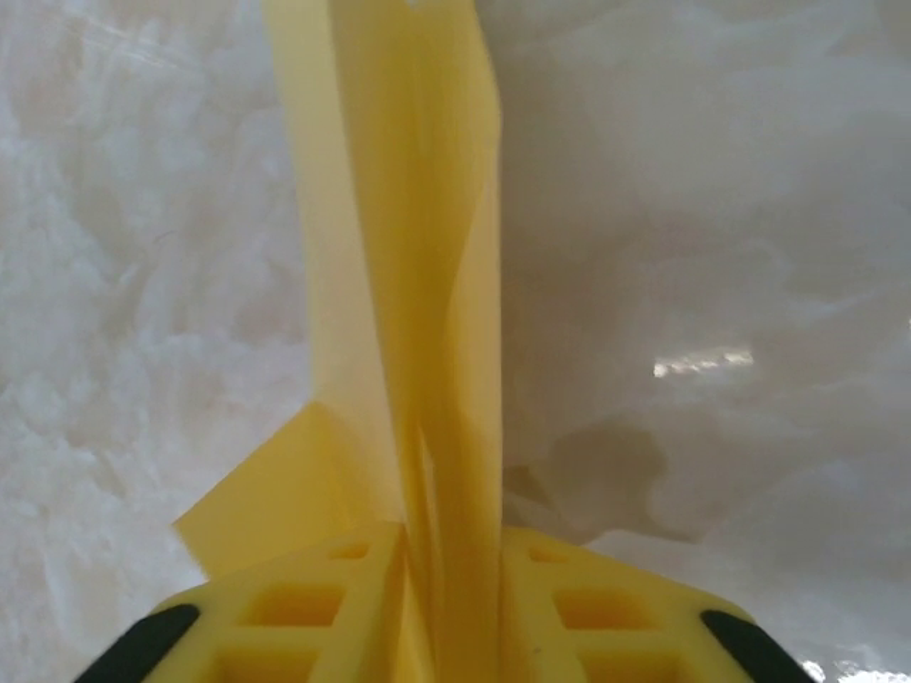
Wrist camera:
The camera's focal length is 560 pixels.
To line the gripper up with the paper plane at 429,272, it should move 5 mm to the left and 28 mm up.
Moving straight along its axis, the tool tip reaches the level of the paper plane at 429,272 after 62 mm.
